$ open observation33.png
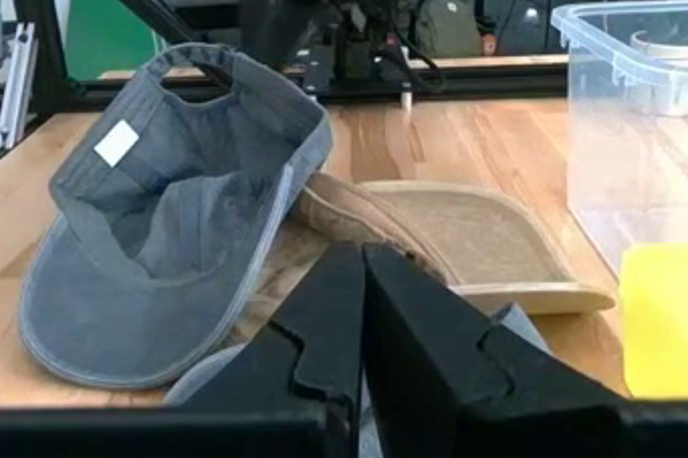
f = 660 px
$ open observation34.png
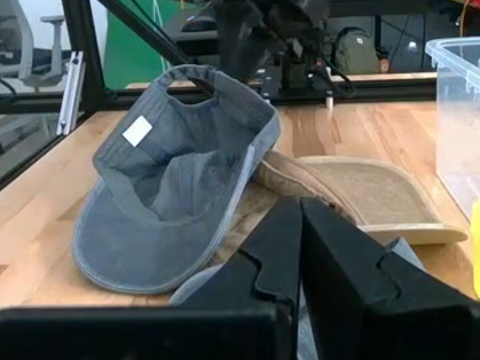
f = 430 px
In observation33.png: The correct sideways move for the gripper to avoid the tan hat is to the left.
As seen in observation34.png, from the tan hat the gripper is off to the left.
